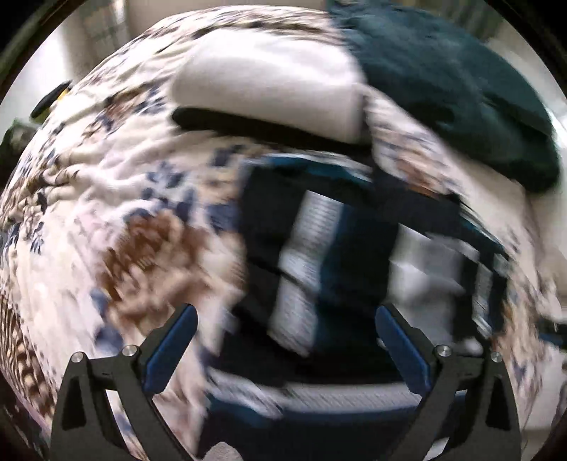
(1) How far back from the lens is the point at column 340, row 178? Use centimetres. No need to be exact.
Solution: I'd say 23 cm.
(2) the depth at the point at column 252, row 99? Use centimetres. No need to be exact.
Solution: 21 cm from the camera.
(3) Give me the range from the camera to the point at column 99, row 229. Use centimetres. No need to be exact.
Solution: Looks like 19 cm.
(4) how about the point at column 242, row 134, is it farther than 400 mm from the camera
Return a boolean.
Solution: false
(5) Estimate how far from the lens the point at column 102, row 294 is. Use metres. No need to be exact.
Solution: Approximately 0.17 m.
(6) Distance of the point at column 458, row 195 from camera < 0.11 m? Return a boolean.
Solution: false
